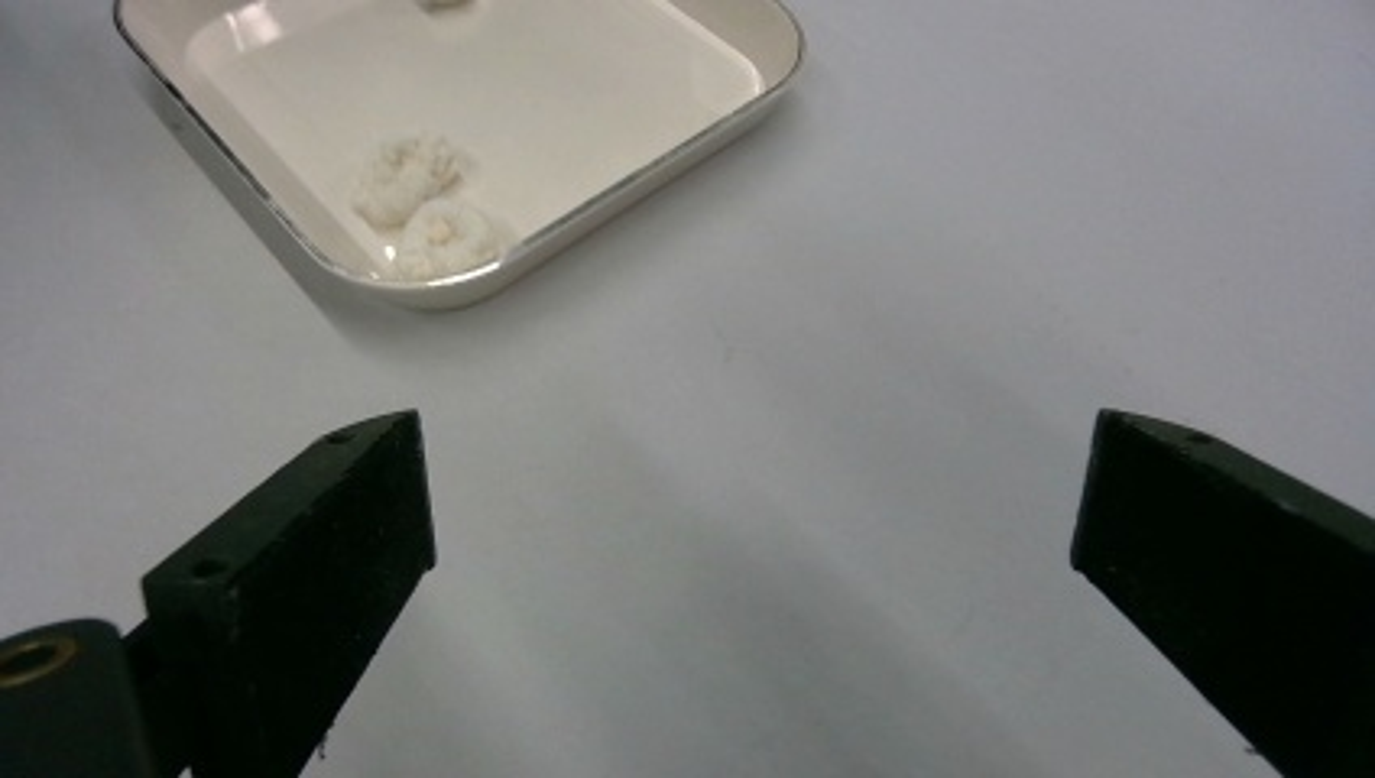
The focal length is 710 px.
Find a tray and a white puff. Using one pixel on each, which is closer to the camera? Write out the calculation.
Tray: at (569, 95), depth ≈ 20.5 cm
White puff: at (413, 163), depth ≈ 17.6 cm
Depths: 17.6 < 20.5
Answer: white puff
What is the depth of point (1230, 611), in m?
0.072
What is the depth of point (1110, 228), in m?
0.201
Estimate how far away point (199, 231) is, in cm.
17.5
